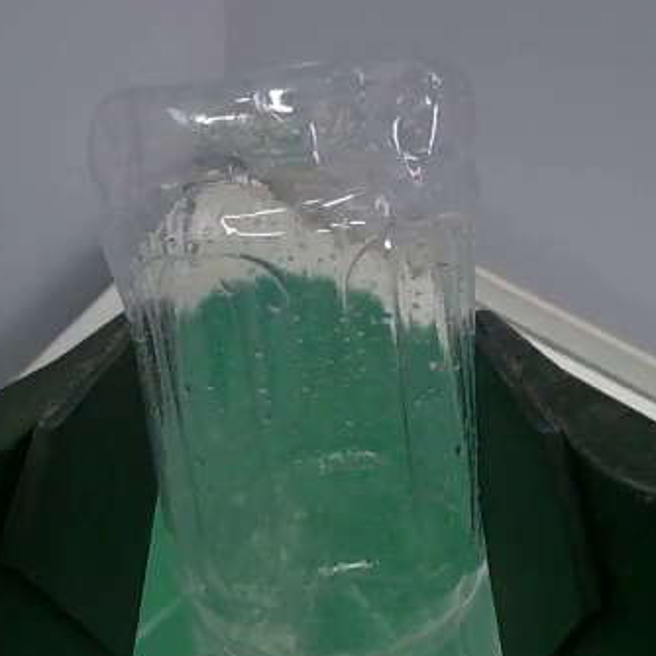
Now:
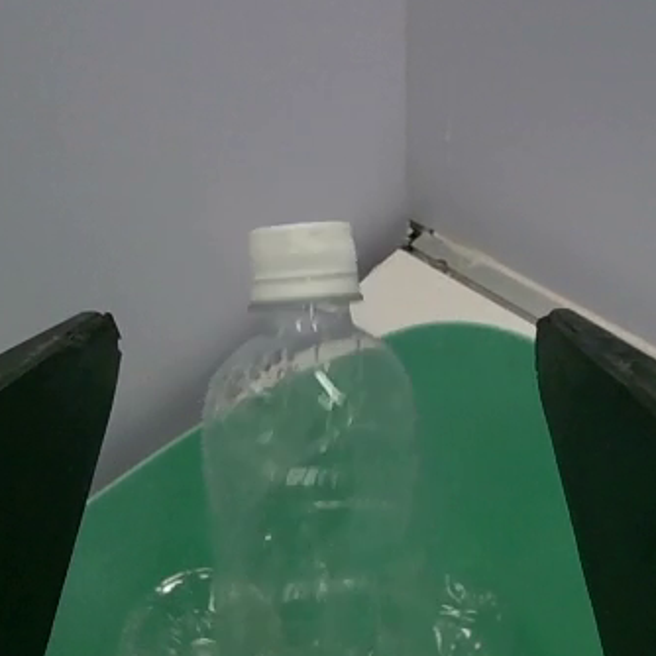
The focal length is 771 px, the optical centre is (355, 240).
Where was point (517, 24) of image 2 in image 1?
out of view
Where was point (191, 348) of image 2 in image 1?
out of view
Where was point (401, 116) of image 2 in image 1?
[201, 51]
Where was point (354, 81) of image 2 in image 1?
[152, 18]
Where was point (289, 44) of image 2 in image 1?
out of view
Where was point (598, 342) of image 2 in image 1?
on the gripper
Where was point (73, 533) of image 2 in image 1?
on the gripper
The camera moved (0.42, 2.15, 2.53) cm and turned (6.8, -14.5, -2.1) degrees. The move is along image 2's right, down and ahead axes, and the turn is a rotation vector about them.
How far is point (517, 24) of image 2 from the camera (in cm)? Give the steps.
In image 1: out of view, so can't triangulate
Depth ≈ 50.5 cm
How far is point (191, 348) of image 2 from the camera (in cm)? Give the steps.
In image 1: out of view, so can't triangulate
Depth ≈ 55.1 cm
